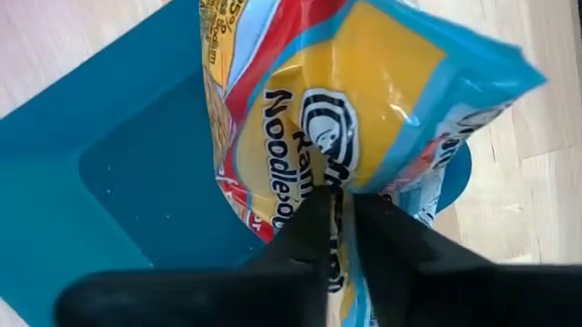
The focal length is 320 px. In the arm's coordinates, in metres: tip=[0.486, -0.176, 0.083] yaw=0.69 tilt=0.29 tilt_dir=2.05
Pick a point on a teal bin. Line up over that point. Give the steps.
Teal bin: at (115, 206)
Spot straight below the gripper: (324, 169)
Offset right in the image ≈ -0.123 m
Offset up in the image ≈ -0.020 m
Image right, in the arm's axes = (cos(yaw), sin(yaw)) = (cos(0.69), sin(0.69)) = (0.771, 0.637)
Image up, in the arm's axes = (-sin(yaw), cos(yaw)) = (-0.637, 0.771)
Move = offset right × image right + offset up × image up = -0.123 × (0.771, 0.637) + (-0.020) × (-0.637, 0.771) = (-0.082, -0.094) m
Goal = tip + move = (0.486, -0.176) + (-0.082, -0.094) = (0.404, -0.270) m
Length of the move = √((-0.082)² + (-0.094)²) = 0.125 m
Already lined up (within 0.02 m)? 0.125 ≥ 0.02, so no
